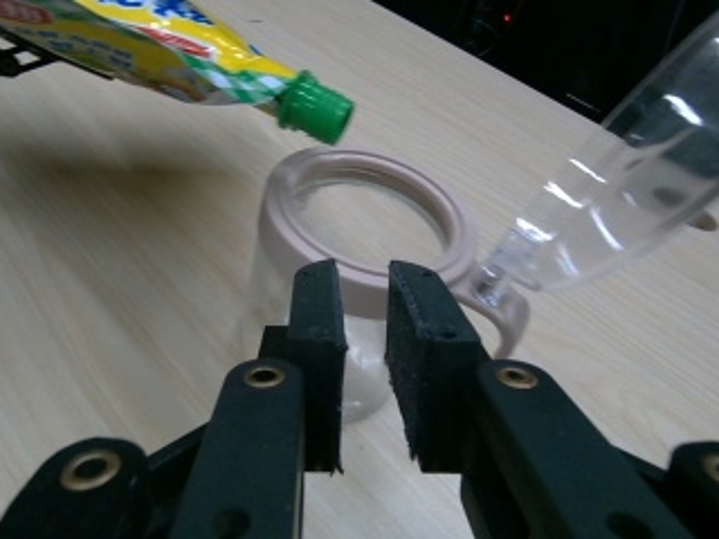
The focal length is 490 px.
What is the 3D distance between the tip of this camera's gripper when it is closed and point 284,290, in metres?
0.060

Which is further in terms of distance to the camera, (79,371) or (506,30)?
(506,30)

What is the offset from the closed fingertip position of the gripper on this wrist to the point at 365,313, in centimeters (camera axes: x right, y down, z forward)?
(0.2, 0.8, 4.5)

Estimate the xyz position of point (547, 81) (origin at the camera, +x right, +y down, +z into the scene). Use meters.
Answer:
(0.682, -0.687, 1.839)

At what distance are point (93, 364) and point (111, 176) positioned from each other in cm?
13.6

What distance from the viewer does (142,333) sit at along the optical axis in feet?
0.726

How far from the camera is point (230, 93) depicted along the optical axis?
15.1cm

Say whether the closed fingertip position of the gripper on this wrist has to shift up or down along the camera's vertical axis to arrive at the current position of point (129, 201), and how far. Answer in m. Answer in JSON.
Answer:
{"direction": "up", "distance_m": 0.047}

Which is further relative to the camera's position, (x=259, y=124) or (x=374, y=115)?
(x=374, y=115)

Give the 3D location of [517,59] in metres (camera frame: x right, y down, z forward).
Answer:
(0.603, -0.807, 1.920)

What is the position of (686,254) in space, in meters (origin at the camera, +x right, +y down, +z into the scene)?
(0.256, -0.011, 0.404)

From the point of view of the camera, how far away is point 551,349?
0.943ft

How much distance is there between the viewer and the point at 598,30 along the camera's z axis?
1707mm

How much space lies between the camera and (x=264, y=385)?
6.9 cm

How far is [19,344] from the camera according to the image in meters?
0.200

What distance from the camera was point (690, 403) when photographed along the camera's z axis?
0.288 meters

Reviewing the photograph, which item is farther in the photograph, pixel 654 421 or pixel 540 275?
pixel 654 421

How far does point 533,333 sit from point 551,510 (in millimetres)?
256

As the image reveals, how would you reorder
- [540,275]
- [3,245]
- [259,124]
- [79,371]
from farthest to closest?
[259,124] → [3,245] → [79,371] → [540,275]

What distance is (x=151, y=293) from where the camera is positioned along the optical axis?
0.238 meters

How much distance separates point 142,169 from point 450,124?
0.916 feet

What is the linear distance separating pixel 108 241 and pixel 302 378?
0.224 metres

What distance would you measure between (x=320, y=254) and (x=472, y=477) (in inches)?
3.58

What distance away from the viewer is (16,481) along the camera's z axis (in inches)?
6.53

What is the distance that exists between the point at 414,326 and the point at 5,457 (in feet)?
0.578

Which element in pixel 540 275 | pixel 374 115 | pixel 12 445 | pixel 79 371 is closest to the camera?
pixel 540 275

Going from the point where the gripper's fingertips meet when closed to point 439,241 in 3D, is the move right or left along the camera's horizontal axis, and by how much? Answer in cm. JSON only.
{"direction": "right", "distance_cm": 3.0}
